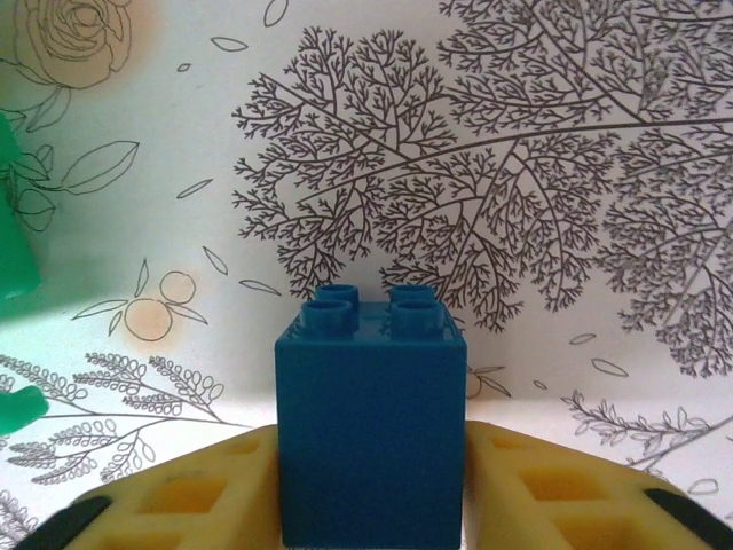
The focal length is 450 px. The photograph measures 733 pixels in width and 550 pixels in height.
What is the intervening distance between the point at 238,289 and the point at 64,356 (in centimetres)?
4.8

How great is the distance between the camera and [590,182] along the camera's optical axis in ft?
0.320

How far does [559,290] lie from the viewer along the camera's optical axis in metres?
0.101

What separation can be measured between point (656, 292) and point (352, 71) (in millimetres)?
84

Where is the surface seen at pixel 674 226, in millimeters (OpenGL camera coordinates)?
(67, 11, -98)

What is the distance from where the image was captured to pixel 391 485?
7.8cm

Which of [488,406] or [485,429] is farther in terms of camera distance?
[488,406]

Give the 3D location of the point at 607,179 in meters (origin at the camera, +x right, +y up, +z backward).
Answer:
(0.052, 0.021, -0.097)

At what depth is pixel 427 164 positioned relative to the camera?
0.323ft

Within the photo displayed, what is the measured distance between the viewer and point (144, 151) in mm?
100

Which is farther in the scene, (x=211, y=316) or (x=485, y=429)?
(x=211, y=316)

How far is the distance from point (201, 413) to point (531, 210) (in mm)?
92

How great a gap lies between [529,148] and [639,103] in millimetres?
25

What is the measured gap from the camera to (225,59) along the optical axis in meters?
0.097

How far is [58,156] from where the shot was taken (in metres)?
0.101

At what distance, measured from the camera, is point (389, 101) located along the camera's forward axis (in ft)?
0.317

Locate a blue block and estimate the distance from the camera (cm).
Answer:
(372, 425), 7.6 cm
